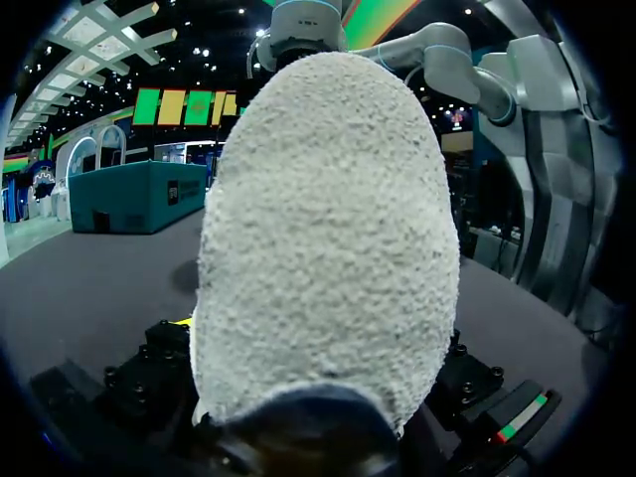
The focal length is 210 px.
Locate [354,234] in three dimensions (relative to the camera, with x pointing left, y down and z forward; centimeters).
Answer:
(-1.0, -0.1, 4.9)

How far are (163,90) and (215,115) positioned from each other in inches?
68.70

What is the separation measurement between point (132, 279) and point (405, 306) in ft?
0.830

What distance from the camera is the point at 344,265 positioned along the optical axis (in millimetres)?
47

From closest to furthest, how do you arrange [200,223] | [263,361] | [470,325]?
[263,361]
[470,325]
[200,223]

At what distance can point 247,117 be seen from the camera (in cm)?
5.7

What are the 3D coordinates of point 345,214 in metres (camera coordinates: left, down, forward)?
(-0.008, -0.006, 0.049)

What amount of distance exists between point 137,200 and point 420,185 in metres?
0.433

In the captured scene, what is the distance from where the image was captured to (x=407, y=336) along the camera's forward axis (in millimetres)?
46

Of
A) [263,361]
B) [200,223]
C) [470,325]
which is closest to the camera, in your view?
[263,361]

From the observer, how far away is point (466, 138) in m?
3.004

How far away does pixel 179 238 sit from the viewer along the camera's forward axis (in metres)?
0.312

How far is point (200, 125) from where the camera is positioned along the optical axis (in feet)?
13.344

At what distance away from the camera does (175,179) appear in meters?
0.399

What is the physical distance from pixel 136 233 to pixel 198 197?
0.285m

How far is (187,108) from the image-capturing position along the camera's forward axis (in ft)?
12.353

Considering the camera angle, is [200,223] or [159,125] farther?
[159,125]

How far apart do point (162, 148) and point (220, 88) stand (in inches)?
80.56

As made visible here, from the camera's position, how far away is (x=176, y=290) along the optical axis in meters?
0.169

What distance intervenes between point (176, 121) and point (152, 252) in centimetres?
550.4

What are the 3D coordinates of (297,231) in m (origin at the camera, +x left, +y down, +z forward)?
(0.003, -0.002, 0.049)

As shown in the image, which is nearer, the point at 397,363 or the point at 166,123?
the point at 397,363

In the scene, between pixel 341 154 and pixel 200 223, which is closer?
pixel 341 154
